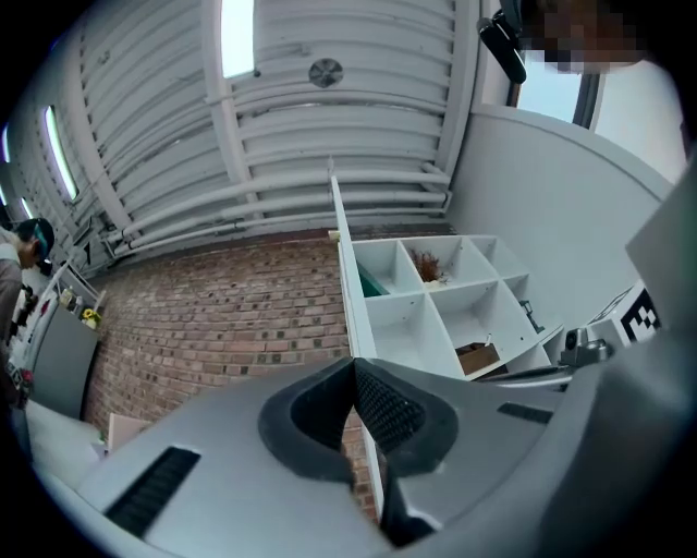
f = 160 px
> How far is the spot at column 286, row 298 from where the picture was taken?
around 904 mm
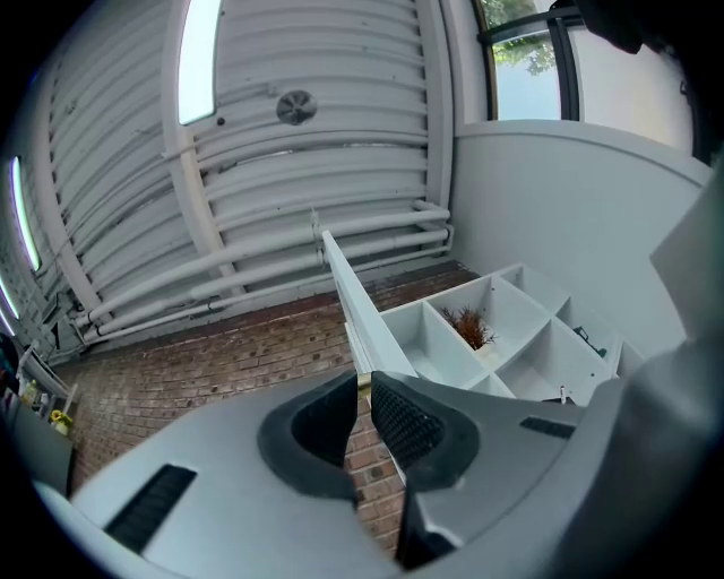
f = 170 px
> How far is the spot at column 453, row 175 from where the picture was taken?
around 1218 mm
